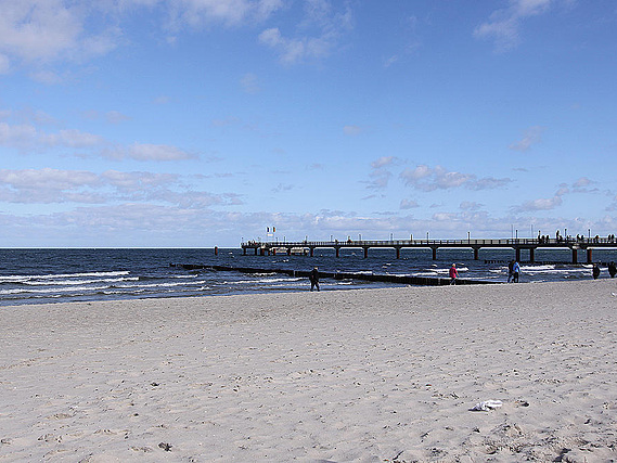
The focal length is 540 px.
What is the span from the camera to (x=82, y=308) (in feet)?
61.5

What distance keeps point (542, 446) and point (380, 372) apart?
3003mm

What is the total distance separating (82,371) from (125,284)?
29875 millimetres

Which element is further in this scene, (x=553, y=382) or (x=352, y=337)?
(x=352, y=337)

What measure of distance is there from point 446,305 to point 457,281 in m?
15.3

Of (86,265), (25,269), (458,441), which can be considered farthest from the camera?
(86,265)

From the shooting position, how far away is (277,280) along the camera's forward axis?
4047 cm

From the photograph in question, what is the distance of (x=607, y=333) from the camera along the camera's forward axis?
1026cm

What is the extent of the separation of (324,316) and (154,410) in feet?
31.8

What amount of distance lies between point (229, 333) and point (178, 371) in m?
4.04

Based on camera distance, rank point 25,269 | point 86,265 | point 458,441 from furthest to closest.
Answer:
1. point 86,265
2. point 25,269
3. point 458,441

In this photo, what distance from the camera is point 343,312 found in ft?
52.1

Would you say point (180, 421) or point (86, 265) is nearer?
point (180, 421)

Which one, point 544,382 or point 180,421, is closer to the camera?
point 180,421

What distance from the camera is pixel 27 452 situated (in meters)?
4.43

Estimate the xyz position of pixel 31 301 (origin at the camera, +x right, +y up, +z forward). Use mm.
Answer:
(-12690, -3242, 24537)

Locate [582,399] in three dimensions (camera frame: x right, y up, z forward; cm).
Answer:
(290, -178, 573)

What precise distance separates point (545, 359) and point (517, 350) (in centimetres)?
76

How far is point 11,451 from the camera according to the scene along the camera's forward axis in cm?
447

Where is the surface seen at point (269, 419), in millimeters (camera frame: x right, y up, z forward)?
(-382, -1832, 5249)

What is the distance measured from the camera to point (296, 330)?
11958 mm

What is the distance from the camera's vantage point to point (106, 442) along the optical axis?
463cm

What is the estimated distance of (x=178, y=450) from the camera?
4443mm
